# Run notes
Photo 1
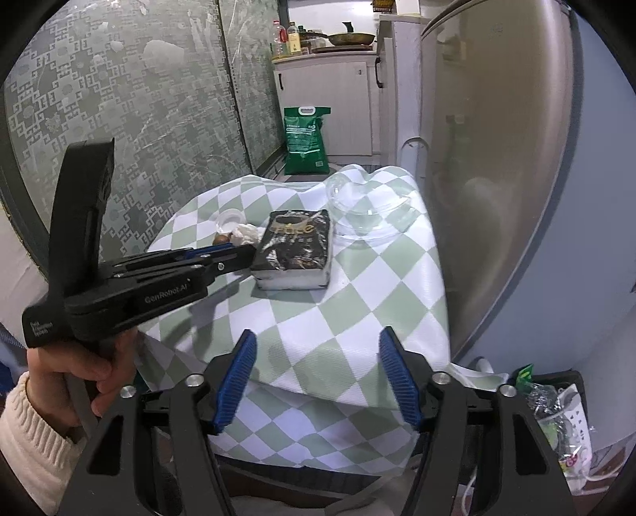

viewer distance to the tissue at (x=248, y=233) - 193 mm
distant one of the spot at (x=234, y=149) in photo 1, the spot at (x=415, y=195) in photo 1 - The spot at (x=234, y=149) in photo 1
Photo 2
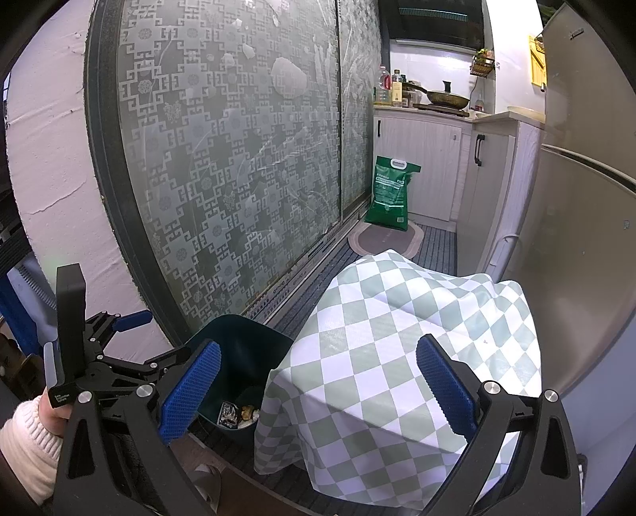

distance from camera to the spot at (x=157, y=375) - 162 mm
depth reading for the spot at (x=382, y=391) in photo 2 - 192 mm
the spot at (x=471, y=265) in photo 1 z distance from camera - 227 mm
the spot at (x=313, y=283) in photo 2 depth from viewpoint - 1025 mm
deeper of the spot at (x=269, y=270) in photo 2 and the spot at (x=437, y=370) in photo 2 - The spot at (x=269, y=270) in photo 2
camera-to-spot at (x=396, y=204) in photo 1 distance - 217 mm
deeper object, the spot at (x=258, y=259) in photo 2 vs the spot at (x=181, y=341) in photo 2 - The spot at (x=258, y=259) in photo 2
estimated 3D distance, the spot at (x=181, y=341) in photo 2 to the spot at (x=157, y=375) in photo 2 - 369 mm
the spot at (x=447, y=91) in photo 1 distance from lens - 229 mm
